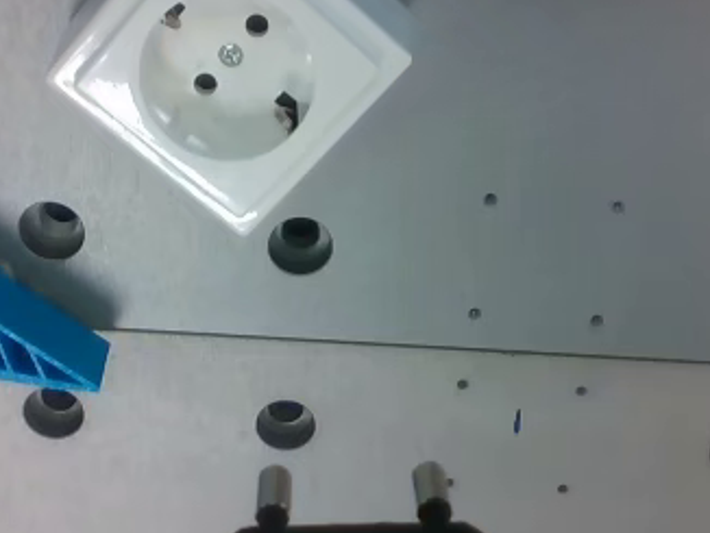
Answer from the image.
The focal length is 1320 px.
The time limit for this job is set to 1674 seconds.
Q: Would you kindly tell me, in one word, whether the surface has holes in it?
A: Yes
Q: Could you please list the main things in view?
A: White power socket, blue plastic piece, metal surface with holes, gripper tips
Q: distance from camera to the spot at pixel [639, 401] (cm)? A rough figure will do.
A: 41 centimetres
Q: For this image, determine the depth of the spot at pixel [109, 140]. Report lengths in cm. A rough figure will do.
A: 36 centimetres
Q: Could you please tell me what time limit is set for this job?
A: The time limit for this job is 1674 seconds.
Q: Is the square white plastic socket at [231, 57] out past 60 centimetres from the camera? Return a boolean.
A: False
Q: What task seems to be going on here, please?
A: Possibly plugging into or handling a socket
